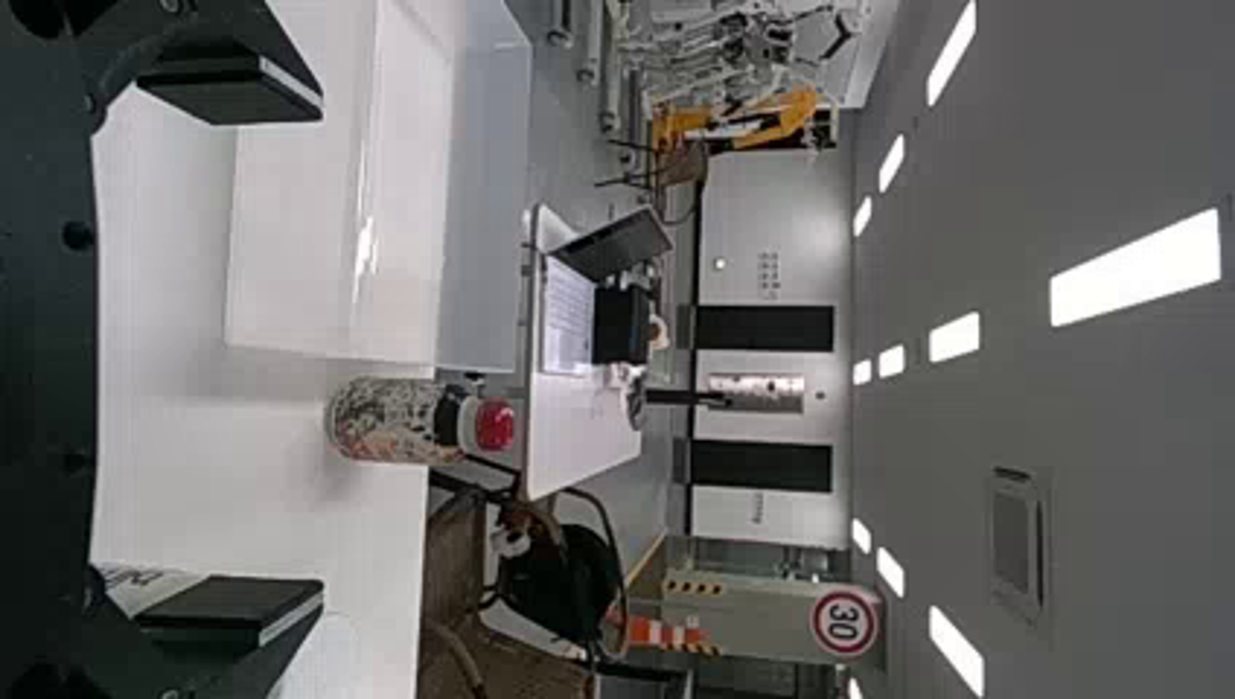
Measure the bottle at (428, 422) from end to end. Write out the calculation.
Actual span ≈ 13.8 cm
Opposite edges: (327, 415), (512, 429)
Span in the image = √((512 − 327)² + (429 − 415)²) = 186 px
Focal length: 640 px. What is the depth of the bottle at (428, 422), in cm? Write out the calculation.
Depth = focal length × actual span / span in the image = 640 × 13.8 / 186 = 47.5 cm
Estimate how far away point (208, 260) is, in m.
0.37
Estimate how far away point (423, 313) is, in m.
0.61
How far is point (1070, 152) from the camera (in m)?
3.14
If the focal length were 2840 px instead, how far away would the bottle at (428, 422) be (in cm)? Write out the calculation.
Depth = focal length × actual span / span in the image = 2840 × 13.8 / 186 = 210.7 cm
